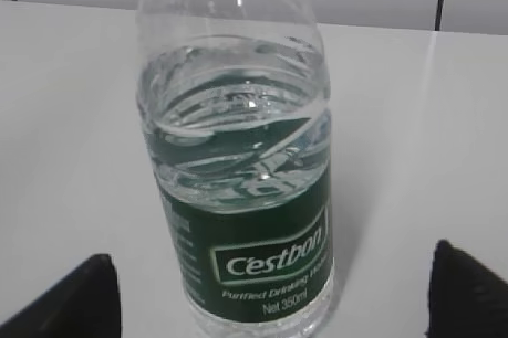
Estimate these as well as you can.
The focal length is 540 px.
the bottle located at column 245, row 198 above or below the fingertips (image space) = Above.
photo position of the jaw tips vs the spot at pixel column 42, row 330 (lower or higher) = Higher.
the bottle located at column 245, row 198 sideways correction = Left 8 mm.
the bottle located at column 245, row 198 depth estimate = 162 mm.
